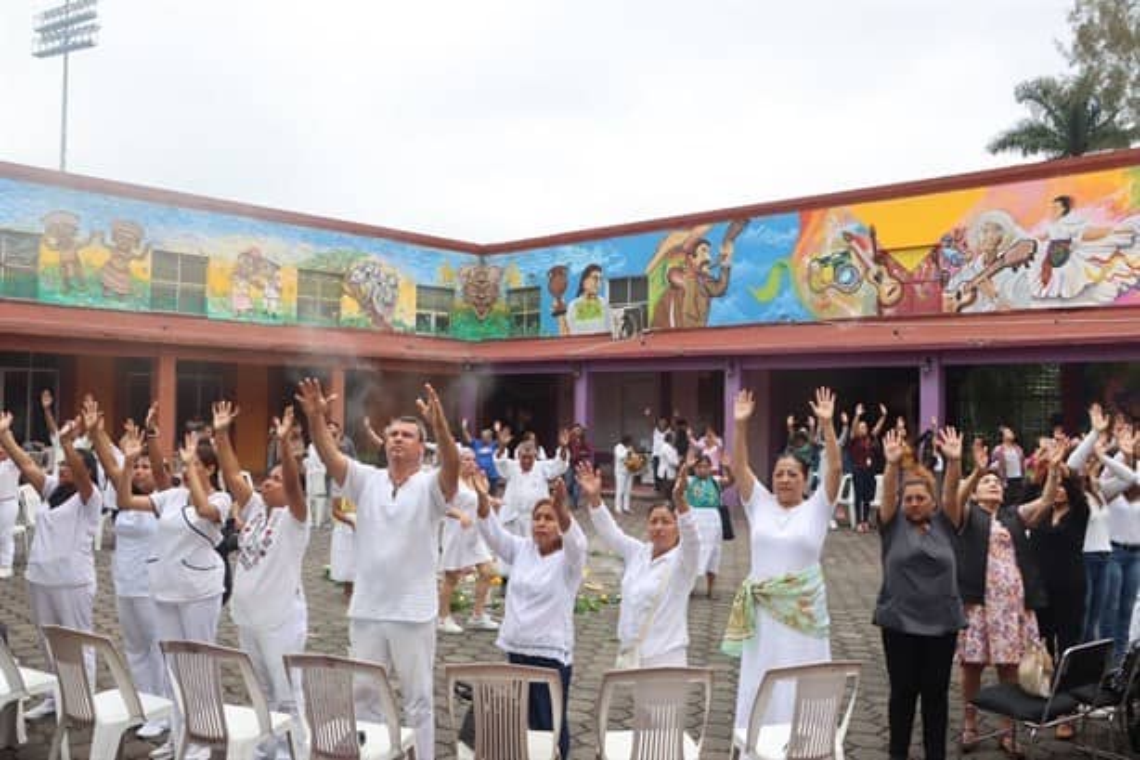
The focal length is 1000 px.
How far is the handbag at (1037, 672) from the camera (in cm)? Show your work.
Edge pixels: (1039, 640), (1031, 694)
Actual size ≈ 30.3 cm
Size in the image = √((1039 − 1031)² + (694 − 640)²) = 55 px
Depth = focal length × actual size / size in the image = 1000 × 30.3 / 55 = 550.9 cm
